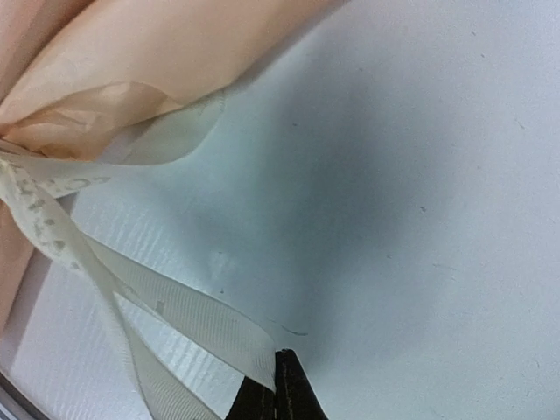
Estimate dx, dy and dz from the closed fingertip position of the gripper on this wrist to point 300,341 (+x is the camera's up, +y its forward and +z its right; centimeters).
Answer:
(-0.4, 2.5, 0.9)

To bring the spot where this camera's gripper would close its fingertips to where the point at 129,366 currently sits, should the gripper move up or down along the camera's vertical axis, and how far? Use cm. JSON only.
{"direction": "down", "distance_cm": 2.3}

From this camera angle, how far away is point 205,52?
0.103 m

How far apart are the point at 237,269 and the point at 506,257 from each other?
0.426 feet

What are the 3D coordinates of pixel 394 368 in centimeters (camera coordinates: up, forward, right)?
(-7.3, 11.9, 5.6)

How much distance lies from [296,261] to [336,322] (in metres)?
0.032

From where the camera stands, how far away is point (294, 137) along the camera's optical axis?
118mm

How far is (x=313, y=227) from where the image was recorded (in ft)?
0.388

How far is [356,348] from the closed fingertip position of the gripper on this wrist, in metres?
0.043

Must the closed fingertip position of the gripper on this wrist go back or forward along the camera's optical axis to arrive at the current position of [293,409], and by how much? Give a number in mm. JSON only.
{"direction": "back", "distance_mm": 29}

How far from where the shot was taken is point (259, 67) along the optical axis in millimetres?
118

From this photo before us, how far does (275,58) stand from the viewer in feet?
0.388

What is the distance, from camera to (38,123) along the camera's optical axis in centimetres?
9.9

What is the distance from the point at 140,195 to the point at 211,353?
2.92 inches

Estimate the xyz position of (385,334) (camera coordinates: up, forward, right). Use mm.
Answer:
(-54, 119, 49)

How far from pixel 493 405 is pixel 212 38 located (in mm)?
237

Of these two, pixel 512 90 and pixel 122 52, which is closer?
pixel 122 52

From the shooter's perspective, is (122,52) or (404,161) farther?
(404,161)

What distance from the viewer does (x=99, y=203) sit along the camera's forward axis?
117 mm

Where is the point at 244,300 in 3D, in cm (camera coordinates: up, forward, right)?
(-3.7, 11.9, -1.2)

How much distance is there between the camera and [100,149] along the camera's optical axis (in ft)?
0.384

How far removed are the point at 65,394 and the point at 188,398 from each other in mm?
79

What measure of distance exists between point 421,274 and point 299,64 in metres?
0.104

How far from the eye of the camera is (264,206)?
0.389ft
